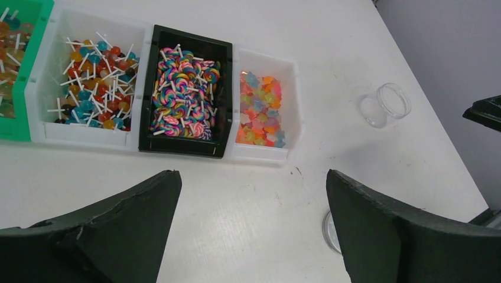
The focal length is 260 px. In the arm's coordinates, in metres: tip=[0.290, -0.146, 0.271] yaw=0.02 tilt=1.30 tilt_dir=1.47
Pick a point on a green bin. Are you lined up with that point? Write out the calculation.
Green bin: at (15, 131)
Spot straight below the gripper: (182, 220)
Error right in the picture ≈ -0.208 m
Error up in the picture ≈ 0.089 m
Picture right, in the arm's axes = (cos(yaw), sin(yaw)) = (cos(0.02), sin(0.02)) = (1.000, 0.020)
Picture up, in the arm's axes = (-sin(yaw), cos(yaw)) = (-0.020, 1.000)
Move = error right × picture right + error up × picture up = -0.208 × (1.000, 0.020) + 0.089 × (-0.020, 1.000) = (-0.210, 0.085) m
New position = tip + move = (0.290, -0.146) + (-0.210, 0.085) = (0.080, -0.061) m
Distance to move = √((-0.210)² + 0.085²) = 0.227 m
Lined up (within 0.02 m)? 0.227 ≥ 0.02, so no
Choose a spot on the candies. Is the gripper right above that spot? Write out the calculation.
Candies: at (179, 98)
Spot straight below the gripper: (182, 220)
Error right in the picture ≈ -0.027 m
Error up in the picture ≈ 0.182 m
Picture right, in the arm's axes = (cos(yaw), sin(yaw)) = (cos(0.02), sin(0.02)) = (1.000, 0.020)
Picture up, in the arm's axes = (-sin(yaw), cos(yaw)) = (-0.020, 1.000)
Move = error right × picture right + error up × picture up = -0.027 × (1.000, 0.020) + 0.182 × (-0.020, 1.000) = (-0.031, 0.181) m
New position = tip + move = (0.290, -0.146) + (-0.031, 0.181) = (0.259, 0.035) m
Distance to move = √((-0.031)² + 0.181²) = 0.184 m
Lined up (within 0.02 m)? 0.184 ≥ 0.02, so no
